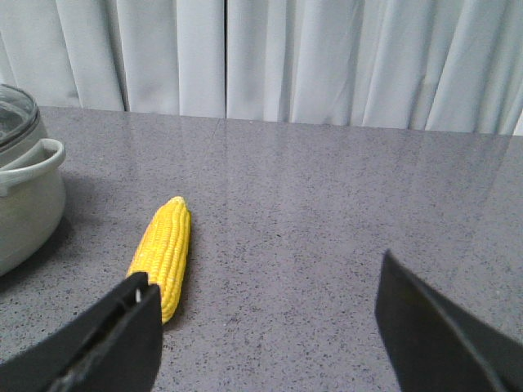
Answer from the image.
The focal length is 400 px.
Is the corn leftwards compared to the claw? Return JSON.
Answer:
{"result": true}
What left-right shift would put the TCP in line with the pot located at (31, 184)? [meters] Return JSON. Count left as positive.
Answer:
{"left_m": 0.218}
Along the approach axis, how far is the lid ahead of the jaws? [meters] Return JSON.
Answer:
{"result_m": 0.341}
